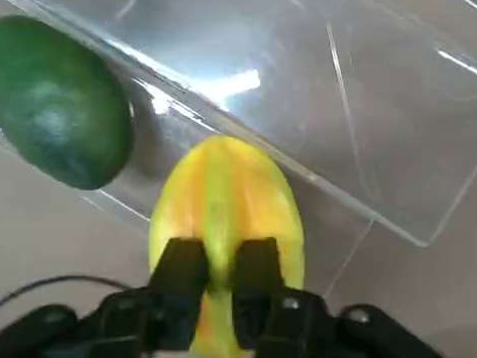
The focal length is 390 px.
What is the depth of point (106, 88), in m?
0.181
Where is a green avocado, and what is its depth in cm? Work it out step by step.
Pixel: (57, 102)
Edge pixels: (19, 152), (87, 48)
Apparent size = √((87 − 19)² + (152 − 48)²) = 124 px
Actual size ≈ 5.7 cm
Depth = focal length × actual size / apparent size = 390 × 5.7 / 124 = 17.9 cm
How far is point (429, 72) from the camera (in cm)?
25.1
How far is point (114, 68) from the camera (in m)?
0.250
